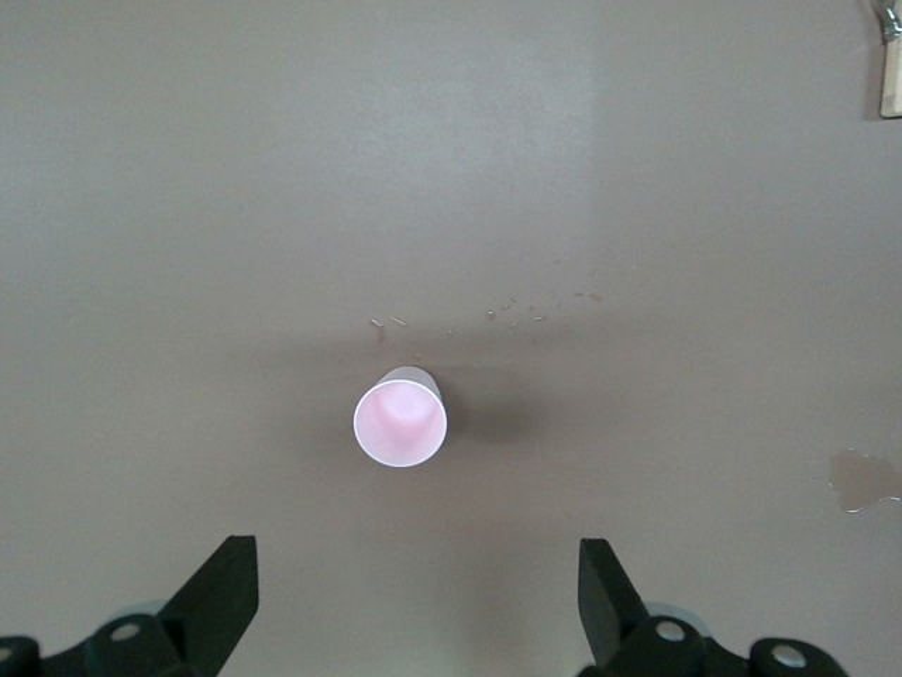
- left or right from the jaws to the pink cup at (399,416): left
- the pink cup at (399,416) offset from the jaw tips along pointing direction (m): 0.361
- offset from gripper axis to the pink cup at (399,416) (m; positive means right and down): [-0.044, 0.039]
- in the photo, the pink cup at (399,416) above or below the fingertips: above
